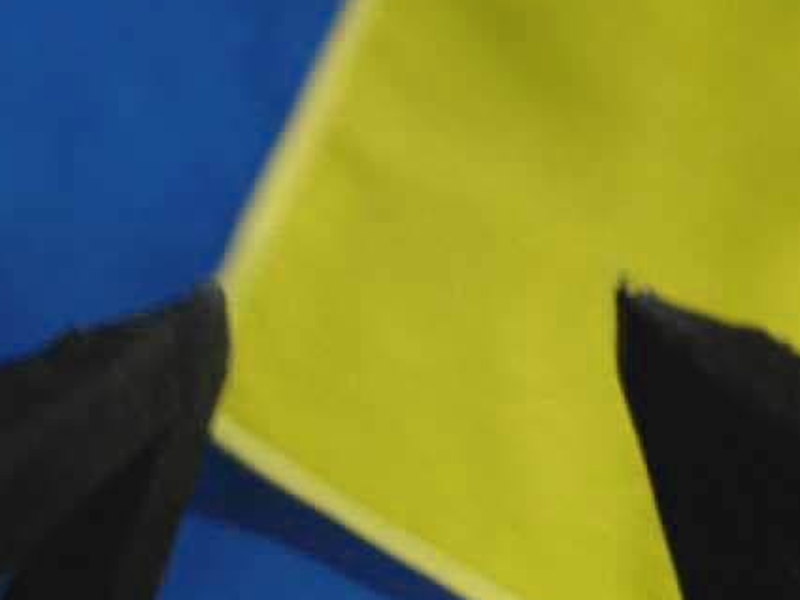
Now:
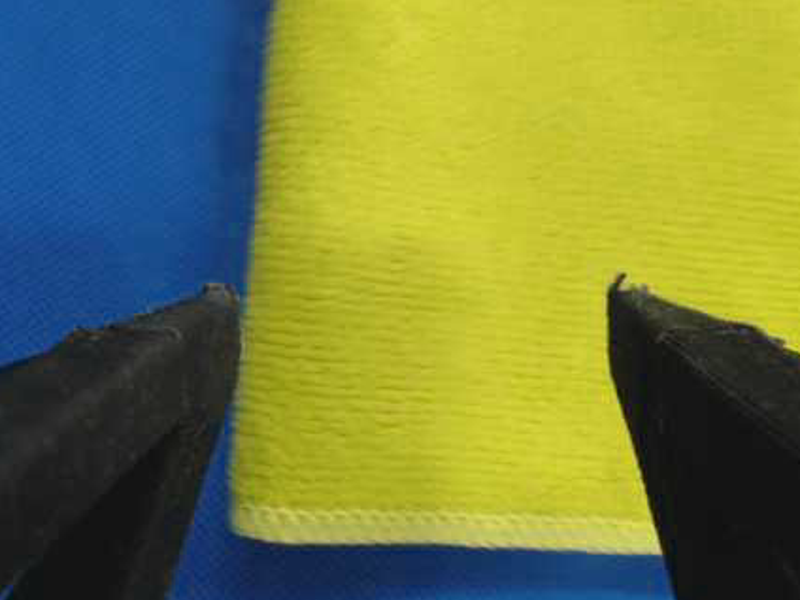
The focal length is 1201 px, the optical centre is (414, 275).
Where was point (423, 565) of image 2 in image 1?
out of view
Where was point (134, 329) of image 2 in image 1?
on the gripper
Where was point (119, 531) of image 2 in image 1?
on the gripper
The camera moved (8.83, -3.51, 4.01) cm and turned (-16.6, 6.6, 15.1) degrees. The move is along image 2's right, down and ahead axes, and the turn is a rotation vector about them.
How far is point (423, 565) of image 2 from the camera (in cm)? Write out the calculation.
Same point in image 1: out of view, so can't triangulate
Depth ≈ 19.5 cm
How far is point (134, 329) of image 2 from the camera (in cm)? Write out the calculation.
Same point in image 1: it moves with the camera, so can't triangulate
Depth ≈ 12.6 cm
